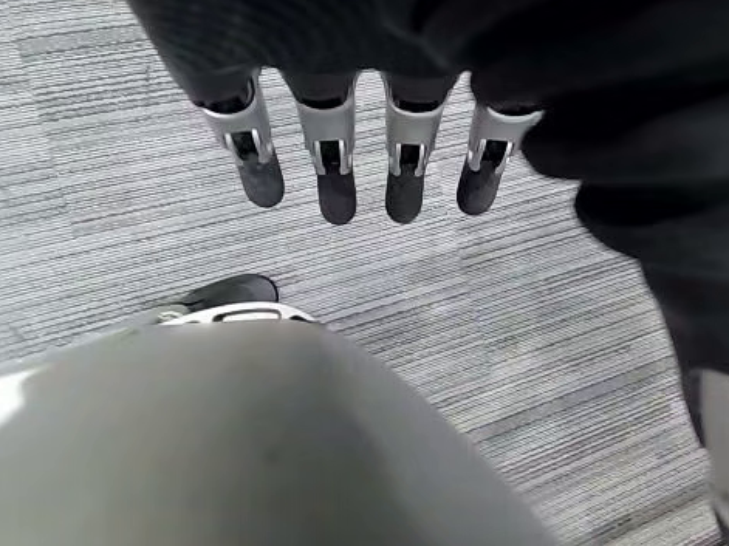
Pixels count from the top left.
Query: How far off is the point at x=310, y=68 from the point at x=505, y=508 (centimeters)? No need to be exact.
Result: 9
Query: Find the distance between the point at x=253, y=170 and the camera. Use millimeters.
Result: 148
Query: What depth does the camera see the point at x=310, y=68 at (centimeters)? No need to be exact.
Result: 8
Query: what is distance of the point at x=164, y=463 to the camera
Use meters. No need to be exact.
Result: 0.09
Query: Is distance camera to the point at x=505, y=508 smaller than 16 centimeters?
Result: Yes.
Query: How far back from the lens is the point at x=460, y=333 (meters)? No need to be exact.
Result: 0.59
